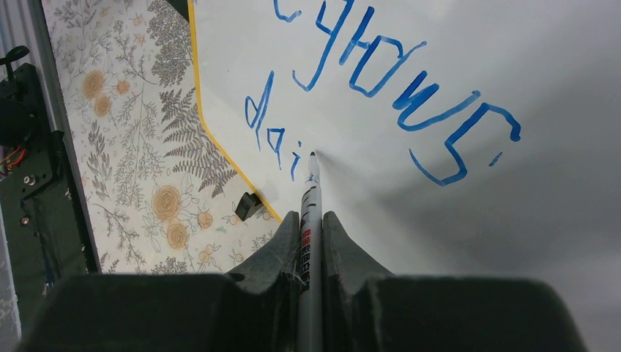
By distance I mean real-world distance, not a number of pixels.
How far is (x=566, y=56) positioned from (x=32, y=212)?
0.562 metres

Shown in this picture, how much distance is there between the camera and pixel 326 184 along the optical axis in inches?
8.10

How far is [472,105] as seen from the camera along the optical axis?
0.376 feet

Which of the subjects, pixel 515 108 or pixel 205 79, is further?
pixel 205 79

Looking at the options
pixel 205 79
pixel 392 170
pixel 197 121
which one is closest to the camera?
pixel 392 170

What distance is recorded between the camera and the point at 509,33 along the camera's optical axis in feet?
0.319

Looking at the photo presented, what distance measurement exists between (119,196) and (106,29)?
240 millimetres

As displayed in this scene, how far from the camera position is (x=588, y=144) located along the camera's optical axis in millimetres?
95

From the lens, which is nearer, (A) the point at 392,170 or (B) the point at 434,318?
(B) the point at 434,318

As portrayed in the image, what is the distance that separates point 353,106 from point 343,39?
0.104 ft

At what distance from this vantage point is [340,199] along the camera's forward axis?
7.92 inches

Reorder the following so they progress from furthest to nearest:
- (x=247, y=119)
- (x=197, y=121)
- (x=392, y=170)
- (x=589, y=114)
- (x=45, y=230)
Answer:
(x=45, y=230)
(x=197, y=121)
(x=247, y=119)
(x=392, y=170)
(x=589, y=114)

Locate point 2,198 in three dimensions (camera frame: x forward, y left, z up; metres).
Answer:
(0.440, 0.437, -0.026)

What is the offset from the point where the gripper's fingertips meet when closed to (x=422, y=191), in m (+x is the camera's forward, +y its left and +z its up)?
(0.000, -0.052, 0.013)

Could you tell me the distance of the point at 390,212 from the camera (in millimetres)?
172

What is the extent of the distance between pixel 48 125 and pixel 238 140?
13.62 inches

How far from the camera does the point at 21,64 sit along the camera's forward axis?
0.471m

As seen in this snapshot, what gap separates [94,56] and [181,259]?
31.9 cm

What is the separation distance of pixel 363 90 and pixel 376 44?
0.022 m

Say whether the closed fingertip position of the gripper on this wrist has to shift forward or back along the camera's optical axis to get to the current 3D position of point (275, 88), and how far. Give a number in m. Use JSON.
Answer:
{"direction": "forward", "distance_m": 0.050}

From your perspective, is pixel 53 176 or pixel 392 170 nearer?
pixel 392 170

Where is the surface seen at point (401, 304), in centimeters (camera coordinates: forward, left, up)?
(3.1, -0.9, -1.2)

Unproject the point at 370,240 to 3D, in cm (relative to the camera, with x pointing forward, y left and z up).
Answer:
(19.9, -3.6, -3.8)

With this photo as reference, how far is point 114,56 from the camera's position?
0.423 meters

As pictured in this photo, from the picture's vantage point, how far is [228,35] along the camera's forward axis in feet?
0.690

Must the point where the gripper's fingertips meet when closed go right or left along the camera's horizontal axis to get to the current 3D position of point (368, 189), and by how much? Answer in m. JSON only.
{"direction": "right", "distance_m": 0.032}

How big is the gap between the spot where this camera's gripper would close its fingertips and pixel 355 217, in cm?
5.7
